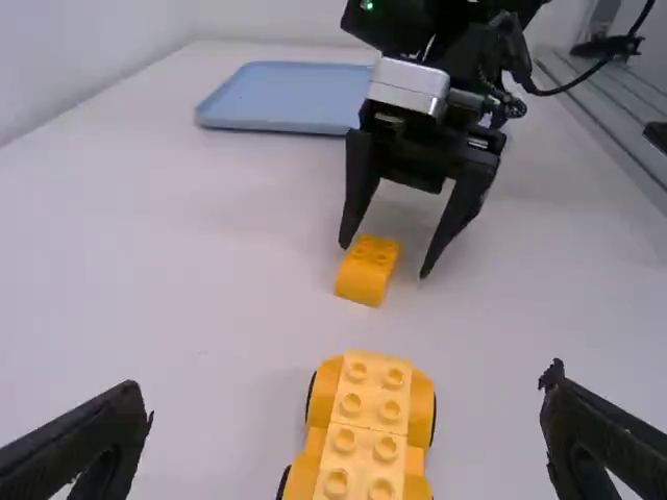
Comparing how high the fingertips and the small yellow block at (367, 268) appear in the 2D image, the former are lower.
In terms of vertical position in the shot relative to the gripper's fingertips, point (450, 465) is further down.
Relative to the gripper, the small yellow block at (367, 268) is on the right.
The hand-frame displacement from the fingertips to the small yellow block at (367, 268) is 16 mm to the right, 53 mm down and 166 mm forward.
